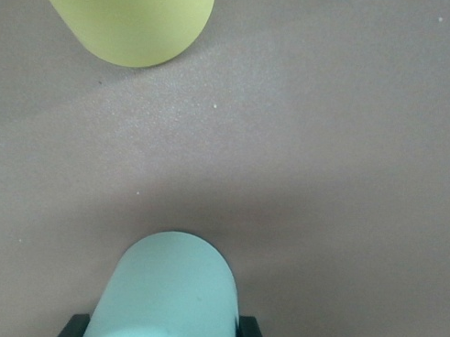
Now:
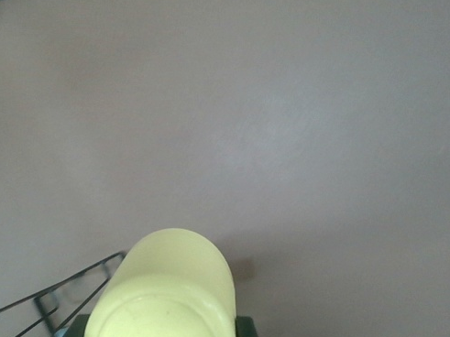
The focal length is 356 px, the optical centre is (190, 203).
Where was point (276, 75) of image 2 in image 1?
out of view
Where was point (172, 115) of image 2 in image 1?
out of view
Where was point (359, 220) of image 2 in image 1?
[55, 230]
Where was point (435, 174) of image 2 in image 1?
[200, 155]
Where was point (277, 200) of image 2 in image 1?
out of view
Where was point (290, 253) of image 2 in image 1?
out of view
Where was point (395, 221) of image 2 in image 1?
[119, 239]
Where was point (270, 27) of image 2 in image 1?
out of view
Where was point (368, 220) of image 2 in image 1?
[72, 231]
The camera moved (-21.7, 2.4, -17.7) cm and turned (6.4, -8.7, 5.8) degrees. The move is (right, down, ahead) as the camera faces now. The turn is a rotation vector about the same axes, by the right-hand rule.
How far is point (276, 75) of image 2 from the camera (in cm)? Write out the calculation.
Match in image 1: out of view, so can't triangulate
Estimated depth ≈ 38.1 cm
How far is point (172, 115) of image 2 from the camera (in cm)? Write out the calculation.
Match in image 1: out of view, so can't triangulate
Estimated depth ≈ 40.4 cm
